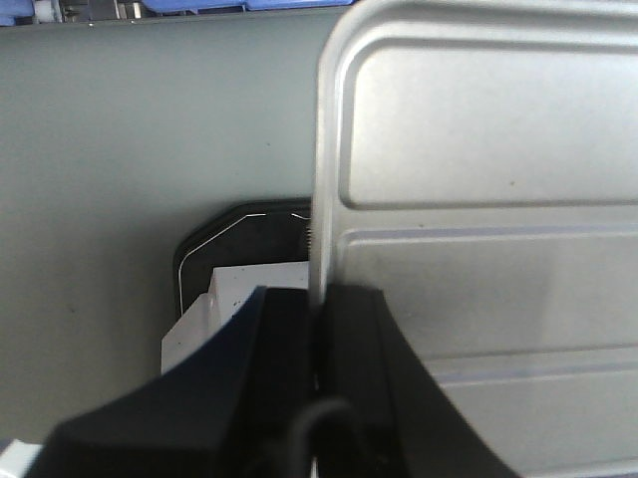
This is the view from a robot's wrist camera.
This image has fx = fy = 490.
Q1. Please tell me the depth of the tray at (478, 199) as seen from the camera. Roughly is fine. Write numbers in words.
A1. Five inches.

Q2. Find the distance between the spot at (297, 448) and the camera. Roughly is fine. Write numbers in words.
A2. Three inches.

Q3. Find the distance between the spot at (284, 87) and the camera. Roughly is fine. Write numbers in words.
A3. Thirty-nine inches.

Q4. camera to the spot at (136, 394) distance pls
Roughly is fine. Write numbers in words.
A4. Three inches.

